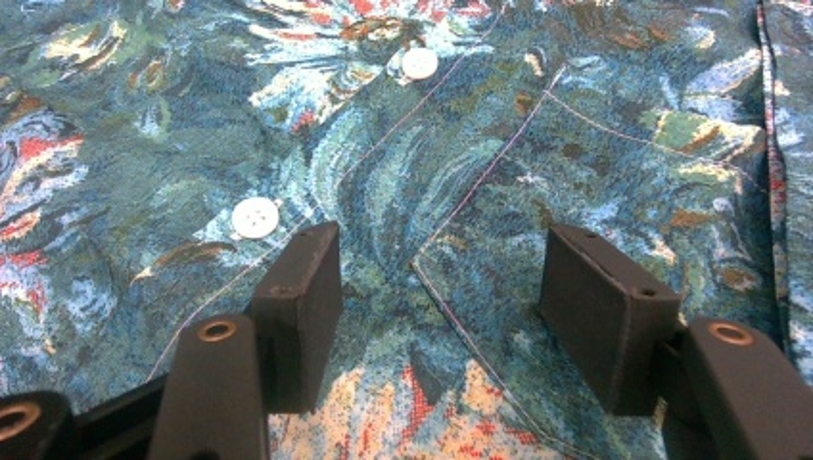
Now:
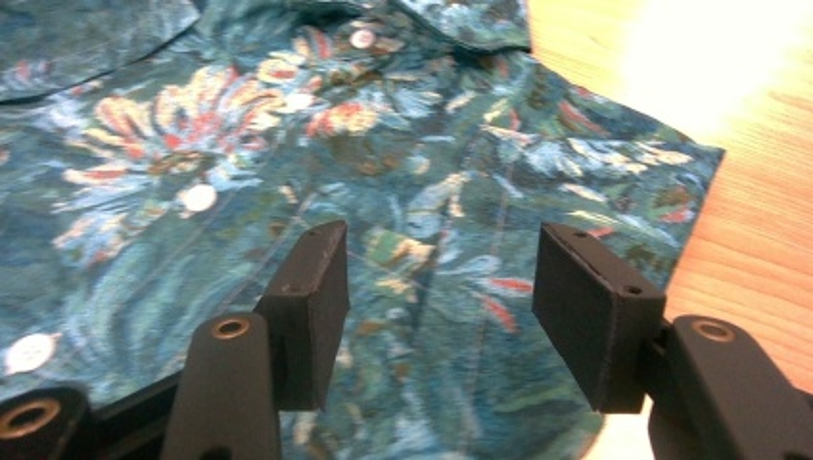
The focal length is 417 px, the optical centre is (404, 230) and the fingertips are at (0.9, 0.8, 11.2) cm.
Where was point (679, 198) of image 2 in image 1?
out of view
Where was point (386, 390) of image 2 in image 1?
[712, 298]
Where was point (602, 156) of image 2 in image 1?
out of view
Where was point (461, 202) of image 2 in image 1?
[779, 78]
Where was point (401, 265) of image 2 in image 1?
[712, 149]
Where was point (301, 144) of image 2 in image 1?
[539, 9]
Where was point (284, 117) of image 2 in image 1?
out of view
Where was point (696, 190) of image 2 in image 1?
out of view
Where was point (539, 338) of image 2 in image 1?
out of view
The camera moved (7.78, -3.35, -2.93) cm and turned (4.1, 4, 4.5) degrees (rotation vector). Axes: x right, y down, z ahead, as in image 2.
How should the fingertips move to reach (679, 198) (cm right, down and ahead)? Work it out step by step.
In image 1: out of view, so can't triangulate
Estimated depth ≈ 15.4 cm
Right of the camera = (x - centre x) · depth / focal length = (679 - 404) · 15.4 / 417 = 10.2 cm
Down from the camera = (y - centre y) · depth / focal length = (198 - 230) · 15.4 / 417 = -1.2 cm
From the fingertips = (right, down, depth) - fingertips = (10.2, -1.2, 15.4) - (0.9, 0.8, 11.2) = (9.3, -2.0, 4.2) cm
Between the fingers? no
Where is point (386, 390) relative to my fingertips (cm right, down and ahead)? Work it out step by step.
In image 1: (712, 298)
Lens distortion: small
Without the rotation = (712, 298) rotated by (-4.1, -4, -4.5) degrees = (678, 302)
Parallax in x = 678 - 386 = 292 px
Pixels from centre = 678 - 404 = 274 px
Depth = (focal length · move right - pixels from centre · move ahead) / parallax = (417 · 7.78 - 274 · (-2.93)) / 292 = (3244.26 - (-802.82)) / 292 = 4047.08 / 292 = 13.9 cm
Right of the camera = (x - centre x) · depth / focal length = (386 - 404) · 13.9 / 417 = -0.6 cm
Down from the camera = (y - centre y) · depth / focal length = (390 - 230) · 13.9 / 417 = 5.3 cm
From the fingertips = (right, down, depth) - fingertips = (-0.6, 5.3, 13.9) - (0.9, 0.8, 11.2) = (-1.5, 4.5, 2.7) cm
Between the fingers? no
